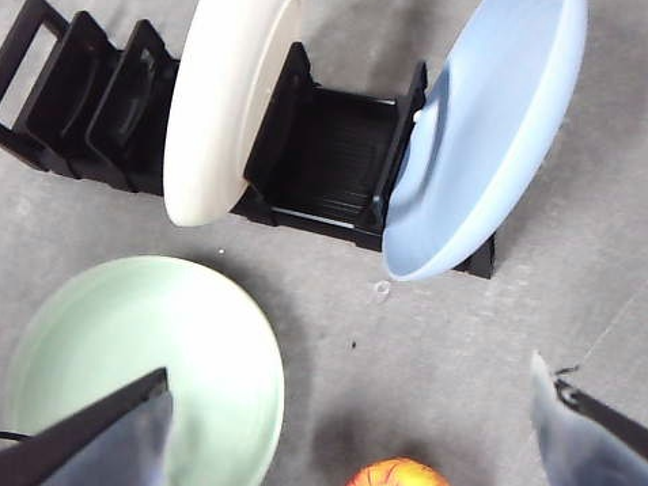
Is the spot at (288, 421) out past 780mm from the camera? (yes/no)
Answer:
No.
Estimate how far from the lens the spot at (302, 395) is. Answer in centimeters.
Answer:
Roughly 42.2cm from the viewpoint.
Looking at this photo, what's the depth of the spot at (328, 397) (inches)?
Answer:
It's 16.4in away.
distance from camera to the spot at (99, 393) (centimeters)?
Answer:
45.9cm.
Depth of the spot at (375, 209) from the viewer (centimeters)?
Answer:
Close to 39.2cm.
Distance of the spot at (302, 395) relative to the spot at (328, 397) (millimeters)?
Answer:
It comes to 19mm.
